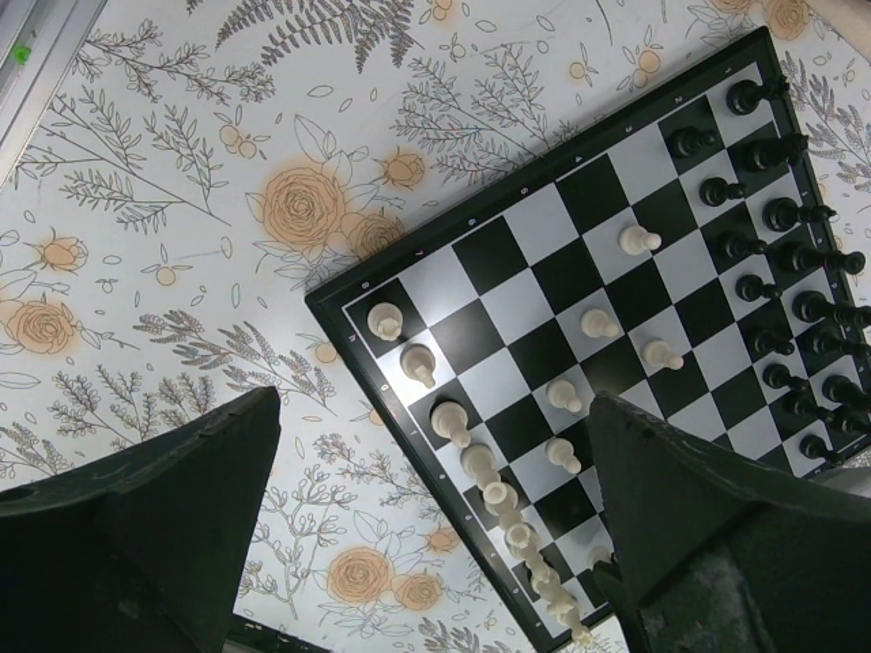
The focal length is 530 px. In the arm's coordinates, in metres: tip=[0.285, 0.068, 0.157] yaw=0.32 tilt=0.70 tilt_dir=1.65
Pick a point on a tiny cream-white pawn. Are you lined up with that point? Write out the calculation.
Tiny cream-white pawn: at (636, 241)
Spot straight below the gripper: (390, 330)
Error right in the picture ≈ 0.133 m
Error up in the picture ≈ 0.041 m
Picture right, in the arm's axes = (cos(yaw), sin(yaw)) = (cos(0.32), sin(0.32)) = (0.949, 0.315)
Picture up, in the arm's axes = (-sin(yaw), cos(yaw)) = (-0.315, 0.949)
Move = error right × picture right + error up × picture up = 0.133 × (0.949, 0.315) + 0.041 × (-0.315, 0.949) = (0.113, 0.081) m
Goal = tip + move = (0.285, 0.068) + (0.113, 0.081) = (0.398, 0.149) m
Distance to move = √(0.113² + 0.081²) = 0.139 m
Lined up (within 0.02 m)? 0.139 ≥ 0.02, so no
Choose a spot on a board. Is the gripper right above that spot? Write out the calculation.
Board: at (494, 282)
Spot straight below the gripper: (390, 330)
Error right in the picture ≈ 0.058 m
Error up in the picture ≈ 0.020 m
Picture right, in the arm's axes = (cos(yaw), sin(yaw)) = (cos(0.32), sin(0.32)) = (0.949, 0.315)
Picture up, in the arm's axes = (-sin(yaw), cos(yaw)) = (-0.315, 0.949)
Move = error right × picture right + error up × picture up = 0.058 × (0.949, 0.315) + 0.020 × (-0.315, 0.949) = (0.049, 0.037) m
Goal = tip + move = (0.285, 0.068) + (0.049, 0.037) = (0.334, 0.105) m
Distance to move = √(0.049² + 0.037²) = 0.061 m
Lined up (within 0.02 m)? 0.061 ≥ 0.02, so no
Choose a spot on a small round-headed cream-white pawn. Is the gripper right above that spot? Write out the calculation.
Small round-headed cream-white pawn: at (596, 325)
Spot straight below the gripper: (390, 330)
Error right in the picture ≈ 0.115 m
Error up in the picture ≈ -0.005 m
Picture right, in the arm's axes = (cos(yaw), sin(yaw)) = (cos(0.32), sin(0.32)) = (0.949, 0.315)
Picture up, in the arm's axes = (-sin(yaw), cos(yaw)) = (-0.315, 0.949)
Move = error right × picture right + error up × picture up = 0.115 × (0.949, 0.315) + (-0.005) × (-0.315, 0.949) = (0.111, 0.031) m
Goal = tip + move = (0.285, 0.068) + (0.111, 0.031) = (0.396, 0.099) m
Distance to move = √(0.111² + 0.031²) = 0.115 m
Lined up (within 0.02 m)? 0.115 ≥ 0.02, so no
